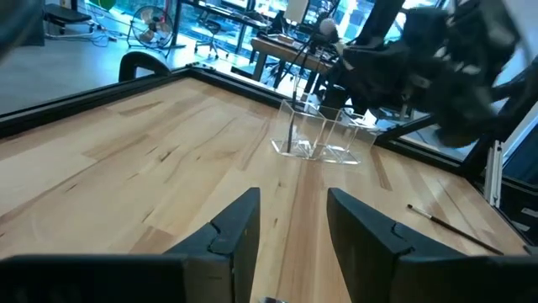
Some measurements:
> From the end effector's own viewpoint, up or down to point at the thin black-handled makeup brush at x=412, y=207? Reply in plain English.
Down, toward the thin black-handled makeup brush at x=412, y=207.
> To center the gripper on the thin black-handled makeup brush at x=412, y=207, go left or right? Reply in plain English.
Hmm, right.
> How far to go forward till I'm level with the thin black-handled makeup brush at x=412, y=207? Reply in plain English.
Roughly 12 inches.
